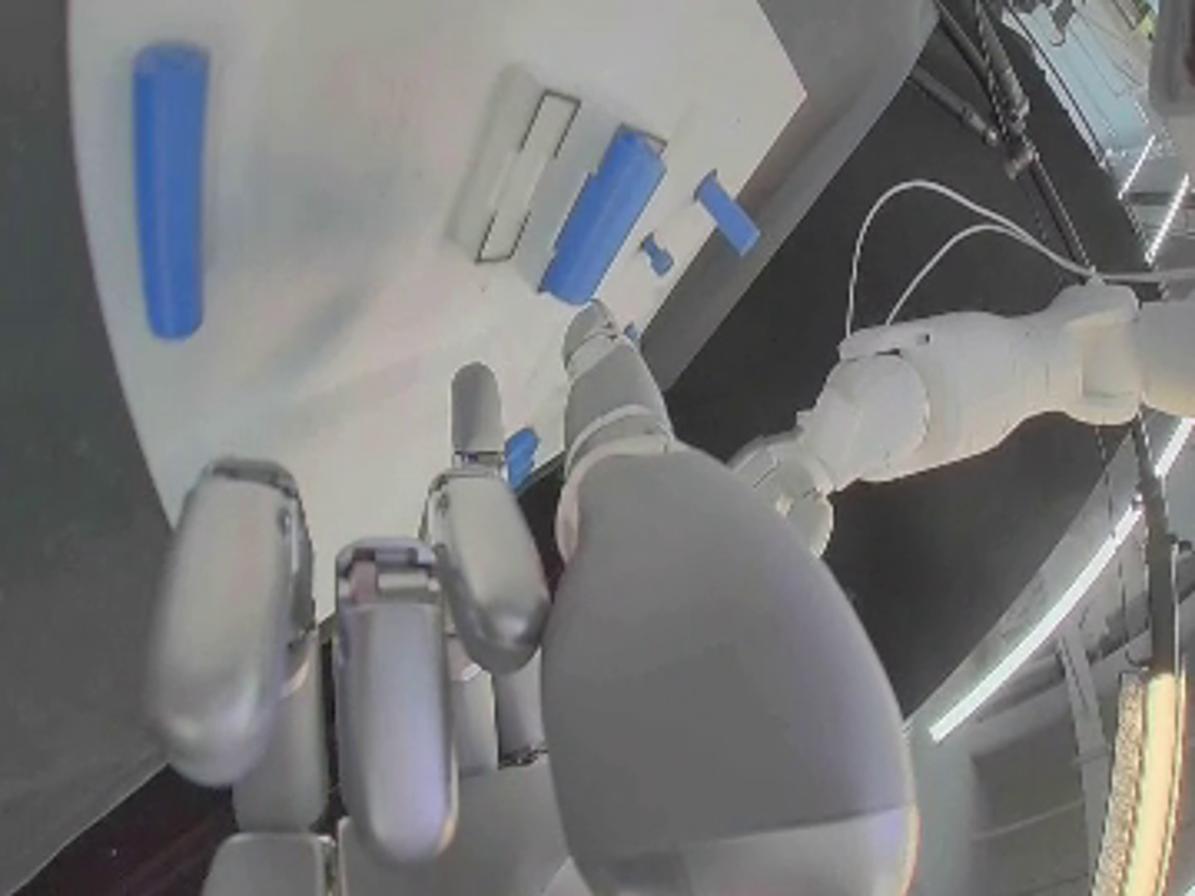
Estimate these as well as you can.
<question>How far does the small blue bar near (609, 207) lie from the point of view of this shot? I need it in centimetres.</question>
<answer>Roughly 15.5 centimetres from the viewpoint.</answer>
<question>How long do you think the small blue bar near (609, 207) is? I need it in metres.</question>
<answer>Estimated 0.062 metres.</answer>
